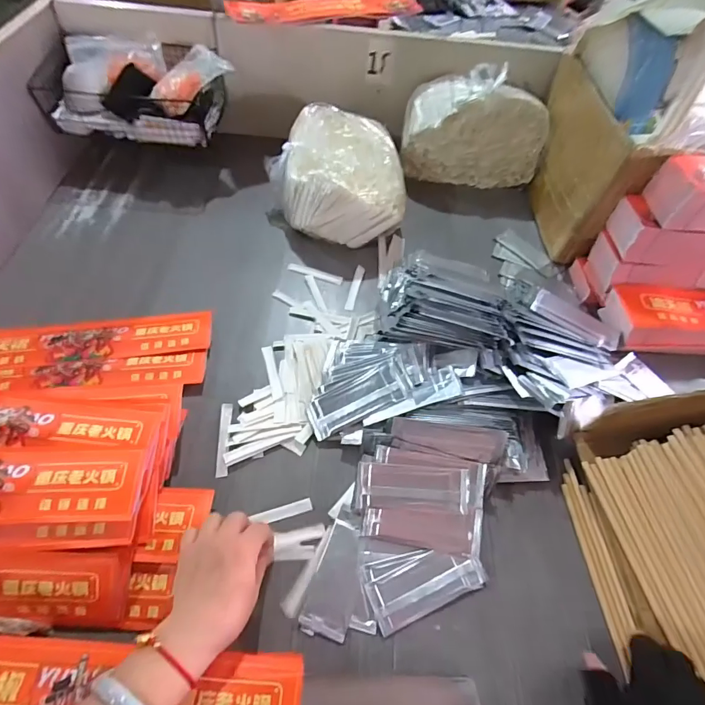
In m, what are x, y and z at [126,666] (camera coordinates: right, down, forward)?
(-0.165, 0.230, 0.303)

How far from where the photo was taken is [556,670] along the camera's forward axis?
1.324 ft

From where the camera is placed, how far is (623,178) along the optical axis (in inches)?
22.71

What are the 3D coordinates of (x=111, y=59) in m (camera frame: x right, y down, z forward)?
(-0.393, -0.476, 0.675)

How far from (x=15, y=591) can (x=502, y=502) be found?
1.630 feet

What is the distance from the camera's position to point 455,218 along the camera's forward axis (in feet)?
2.567

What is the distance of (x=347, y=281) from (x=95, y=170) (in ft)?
1.729

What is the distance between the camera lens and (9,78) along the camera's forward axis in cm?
60.6

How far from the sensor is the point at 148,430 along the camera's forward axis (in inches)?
17.34

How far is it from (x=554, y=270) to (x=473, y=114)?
0.304m

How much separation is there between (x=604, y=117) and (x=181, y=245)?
0.654 meters

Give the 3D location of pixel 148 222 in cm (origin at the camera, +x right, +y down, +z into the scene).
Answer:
(-34.3, -21.8, 69.7)

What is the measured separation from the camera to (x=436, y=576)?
17.28 inches

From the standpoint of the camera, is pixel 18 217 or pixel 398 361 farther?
pixel 18 217

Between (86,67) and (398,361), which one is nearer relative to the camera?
(398,361)

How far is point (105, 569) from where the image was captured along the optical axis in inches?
15.13

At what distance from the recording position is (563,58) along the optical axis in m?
0.697

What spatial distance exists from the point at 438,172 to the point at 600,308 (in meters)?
0.389

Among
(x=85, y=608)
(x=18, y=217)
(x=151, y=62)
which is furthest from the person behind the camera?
(x=151, y=62)

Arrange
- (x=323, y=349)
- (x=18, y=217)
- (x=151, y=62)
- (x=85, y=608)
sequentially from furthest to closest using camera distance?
(x=151, y=62), (x=18, y=217), (x=323, y=349), (x=85, y=608)

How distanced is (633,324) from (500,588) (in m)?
0.397

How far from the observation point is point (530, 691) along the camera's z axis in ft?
1.291

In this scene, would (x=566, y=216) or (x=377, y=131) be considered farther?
(x=377, y=131)
